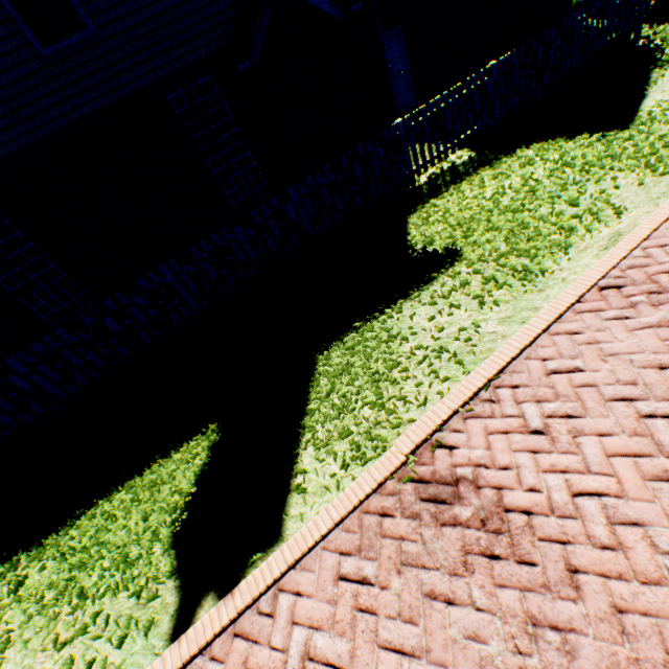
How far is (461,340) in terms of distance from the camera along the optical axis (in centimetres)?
397

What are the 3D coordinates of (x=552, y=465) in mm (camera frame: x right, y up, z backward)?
(1751, -1054, -2688)

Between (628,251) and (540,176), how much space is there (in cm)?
269

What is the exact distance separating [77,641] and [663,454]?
16.7 ft

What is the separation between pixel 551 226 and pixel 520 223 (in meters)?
0.41

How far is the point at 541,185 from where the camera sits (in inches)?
220

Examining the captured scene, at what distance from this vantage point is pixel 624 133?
6273 millimetres

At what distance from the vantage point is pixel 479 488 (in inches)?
108

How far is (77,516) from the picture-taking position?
3926 millimetres

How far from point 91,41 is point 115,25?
1.76 ft

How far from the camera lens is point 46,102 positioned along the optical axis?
626 cm

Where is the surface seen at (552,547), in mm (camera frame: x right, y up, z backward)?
(1519, -1483, -2332)

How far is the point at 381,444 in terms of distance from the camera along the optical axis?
335cm

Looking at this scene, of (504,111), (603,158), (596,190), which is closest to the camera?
(596,190)

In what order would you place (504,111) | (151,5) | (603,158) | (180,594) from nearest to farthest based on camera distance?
1. (180,594)
2. (603,158)
3. (151,5)
4. (504,111)

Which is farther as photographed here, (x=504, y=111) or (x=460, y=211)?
(x=504, y=111)

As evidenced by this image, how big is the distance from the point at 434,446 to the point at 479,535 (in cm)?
76

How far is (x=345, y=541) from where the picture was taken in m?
2.83

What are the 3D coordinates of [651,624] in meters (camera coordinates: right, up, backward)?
(1.83, -1.68, -1.93)

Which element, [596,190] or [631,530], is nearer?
[631,530]

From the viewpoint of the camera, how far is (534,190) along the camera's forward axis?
5520 mm

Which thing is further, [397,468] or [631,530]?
[397,468]

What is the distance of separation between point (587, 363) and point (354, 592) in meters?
2.90
